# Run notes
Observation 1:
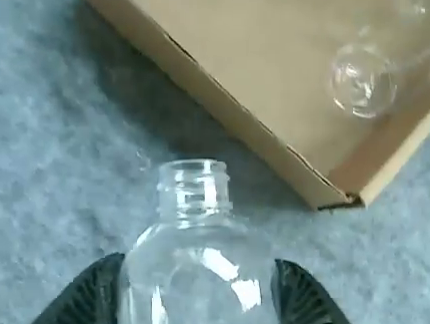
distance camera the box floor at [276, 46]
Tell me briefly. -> Estimated at 217 mm.
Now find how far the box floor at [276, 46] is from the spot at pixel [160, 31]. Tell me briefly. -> I get 72 mm.
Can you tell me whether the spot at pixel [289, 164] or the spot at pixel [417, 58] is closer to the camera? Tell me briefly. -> Pretty sure it's the spot at pixel [289, 164].
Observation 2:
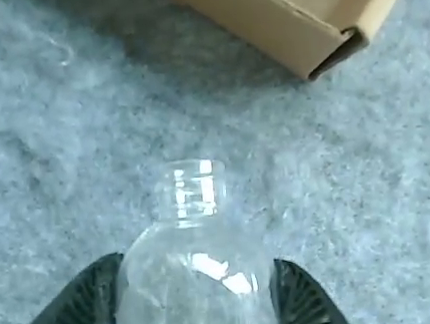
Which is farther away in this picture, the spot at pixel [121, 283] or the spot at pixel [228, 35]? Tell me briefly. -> The more distant is the spot at pixel [228, 35].
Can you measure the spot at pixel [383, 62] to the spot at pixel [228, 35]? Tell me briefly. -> approx 56 mm
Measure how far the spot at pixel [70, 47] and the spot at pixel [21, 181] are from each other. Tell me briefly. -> 47 mm or so.
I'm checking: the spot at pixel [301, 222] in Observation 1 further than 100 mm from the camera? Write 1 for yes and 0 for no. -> 1
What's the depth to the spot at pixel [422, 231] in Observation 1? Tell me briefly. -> I'd say 212 mm.
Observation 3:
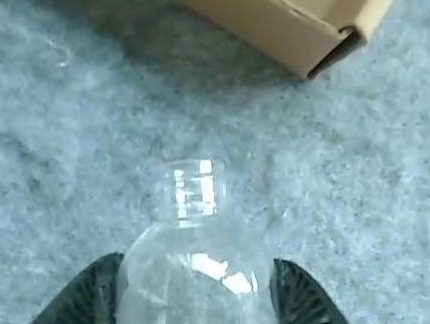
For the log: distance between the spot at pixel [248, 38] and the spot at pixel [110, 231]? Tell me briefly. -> Approximately 79 mm.
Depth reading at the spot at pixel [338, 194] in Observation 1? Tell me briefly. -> 169 mm.
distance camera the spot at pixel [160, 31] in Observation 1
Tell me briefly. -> 165 mm, roughly.
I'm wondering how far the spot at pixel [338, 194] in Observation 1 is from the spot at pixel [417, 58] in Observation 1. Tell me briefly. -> They're about 103 mm apart.
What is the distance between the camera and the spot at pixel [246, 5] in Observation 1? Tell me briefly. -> Approximately 219 mm.
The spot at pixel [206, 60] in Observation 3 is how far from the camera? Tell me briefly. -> Close to 157 mm.
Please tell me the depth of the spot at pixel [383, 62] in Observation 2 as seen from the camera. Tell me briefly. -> 163 mm, roughly.
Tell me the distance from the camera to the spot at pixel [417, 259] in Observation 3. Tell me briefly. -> That's 156 mm.
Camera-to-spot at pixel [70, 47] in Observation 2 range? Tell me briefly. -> The depth is 152 mm.
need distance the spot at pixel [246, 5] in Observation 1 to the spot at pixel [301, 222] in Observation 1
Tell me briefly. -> Roughly 105 mm in a straight line.
